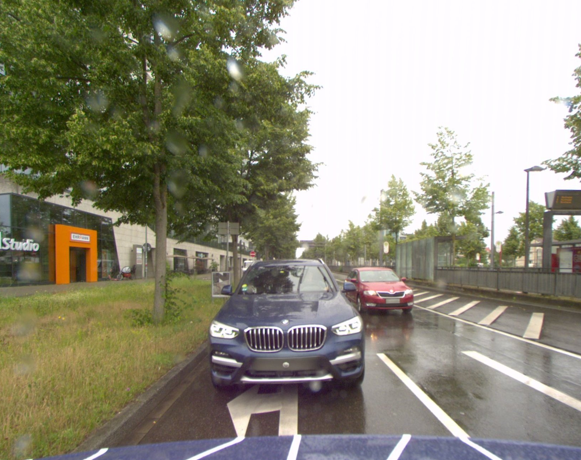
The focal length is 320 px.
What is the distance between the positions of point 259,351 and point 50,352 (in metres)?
4.25

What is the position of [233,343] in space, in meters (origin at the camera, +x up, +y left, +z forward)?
(-1.18, 0.59, 3.22)

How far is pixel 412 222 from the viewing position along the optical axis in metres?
26.4

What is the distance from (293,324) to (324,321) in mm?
370

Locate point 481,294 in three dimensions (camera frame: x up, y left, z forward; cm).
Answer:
(-275, -815, 1329)

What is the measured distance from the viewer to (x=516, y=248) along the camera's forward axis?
4571 centimetres

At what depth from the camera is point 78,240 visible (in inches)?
938

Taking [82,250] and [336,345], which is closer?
[336,345]

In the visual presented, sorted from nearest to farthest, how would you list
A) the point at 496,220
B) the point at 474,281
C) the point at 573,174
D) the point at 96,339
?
the point at 96,339 < the point at 573,174 < the point at 474,281 < the point at 496,220

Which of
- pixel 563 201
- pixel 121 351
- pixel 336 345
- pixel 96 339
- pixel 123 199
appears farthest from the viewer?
pixel 563 201

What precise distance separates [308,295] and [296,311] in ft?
4.32

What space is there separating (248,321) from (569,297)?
34.1 feet

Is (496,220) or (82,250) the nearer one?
(82,250)

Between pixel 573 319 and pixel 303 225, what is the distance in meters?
29.6

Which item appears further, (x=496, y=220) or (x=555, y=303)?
(x=496, y=220)

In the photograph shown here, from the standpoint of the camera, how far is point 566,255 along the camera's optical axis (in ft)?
77.8

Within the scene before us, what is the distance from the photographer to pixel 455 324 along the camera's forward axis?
8462mm

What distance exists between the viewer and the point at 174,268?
141 feet

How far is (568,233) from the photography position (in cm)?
3671

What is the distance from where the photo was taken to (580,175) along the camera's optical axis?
29.9ft

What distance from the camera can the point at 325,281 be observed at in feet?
16.7

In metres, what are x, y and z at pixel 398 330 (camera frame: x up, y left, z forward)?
(-2.51, -2.71, 7.75)

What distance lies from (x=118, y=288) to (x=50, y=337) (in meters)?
11.0
